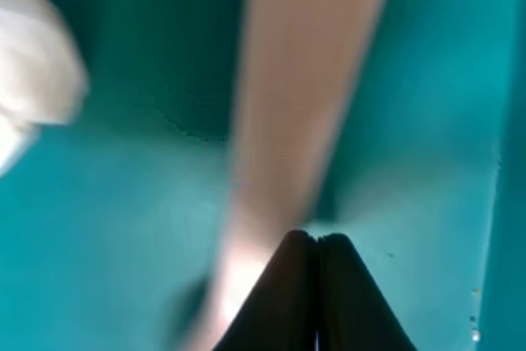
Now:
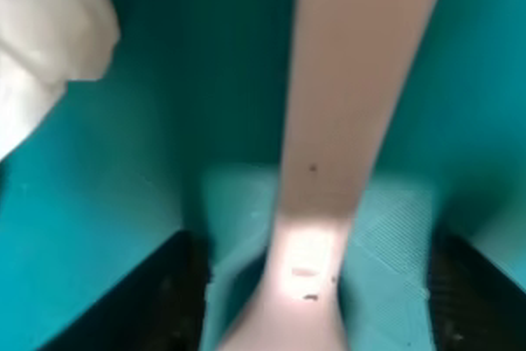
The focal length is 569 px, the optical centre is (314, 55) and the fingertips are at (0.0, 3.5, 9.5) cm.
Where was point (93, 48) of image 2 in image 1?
[58, 94]
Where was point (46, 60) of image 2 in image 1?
[15, 104]
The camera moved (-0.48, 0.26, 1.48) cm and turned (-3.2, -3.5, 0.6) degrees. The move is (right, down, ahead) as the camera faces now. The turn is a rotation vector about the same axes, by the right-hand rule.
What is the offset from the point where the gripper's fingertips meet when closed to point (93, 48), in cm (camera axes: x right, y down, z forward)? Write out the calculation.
Match in image 1: (58, 94)
Lens distortion: small, but the parallax is too slight for a reliable depth
Depth by eye ~ 7.7 cm
Right of the camera = (x - centre x) * depth / focal length = (93 - 314) * 7.7 / 569 = -3.0 cm
Down from the camera = (y - centre y) * depth / focal length = (48 - 55) * 7.7 / 569 = -0.1 cm
From the fingertips = (right, down, depth) - fingertips = (-3.0, -0.1, 7.7) - (0.0, 3.5, 9.5) = (-3.0, -3.6, -1.8) cm
If I closed now, would that point be between the fingertips? no
